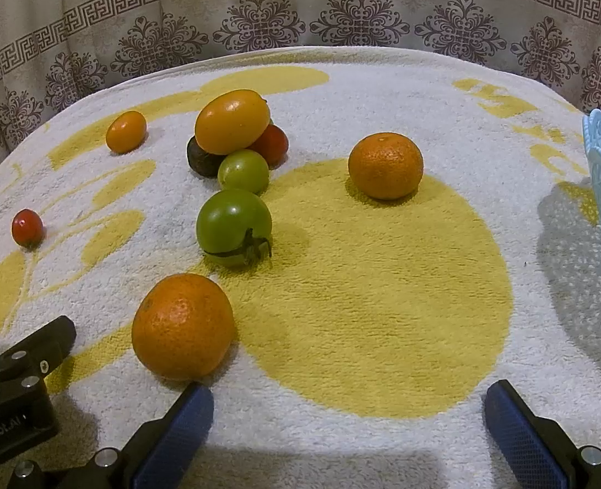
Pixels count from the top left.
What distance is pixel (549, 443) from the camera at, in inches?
2.1 inches
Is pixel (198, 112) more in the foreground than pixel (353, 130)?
no
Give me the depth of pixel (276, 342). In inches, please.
4.9 inches
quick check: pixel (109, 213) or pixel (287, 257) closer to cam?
pixel (287, 257)
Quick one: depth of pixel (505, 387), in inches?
3.4 inches
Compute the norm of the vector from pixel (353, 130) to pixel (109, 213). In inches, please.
7.2 inches
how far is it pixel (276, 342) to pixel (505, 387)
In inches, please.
3.3 inches
